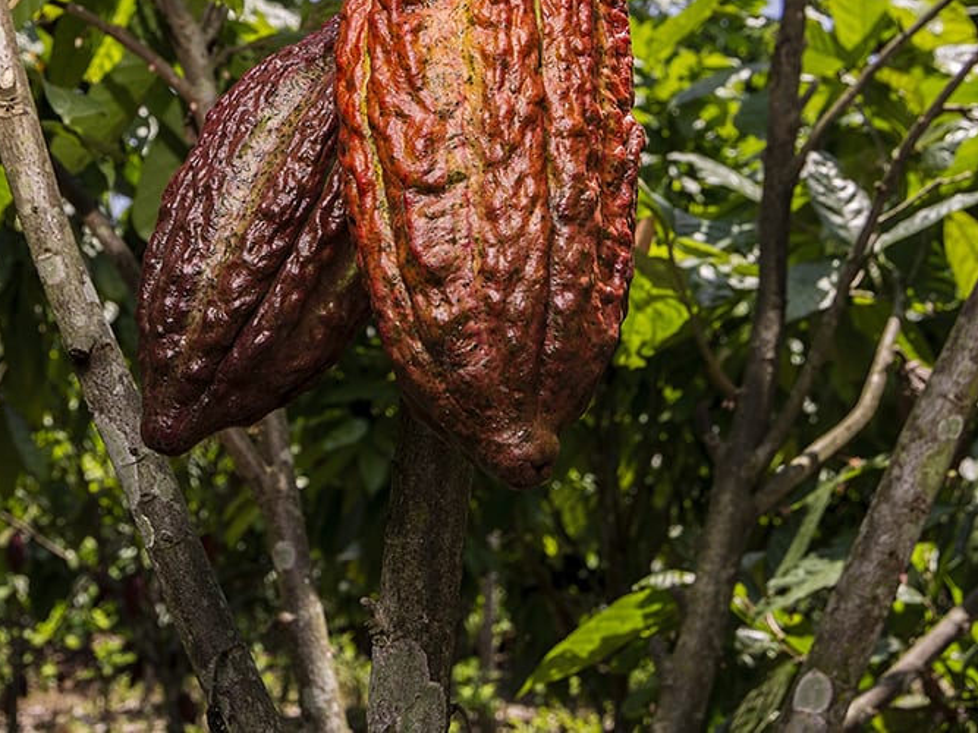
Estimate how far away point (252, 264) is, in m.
0.71
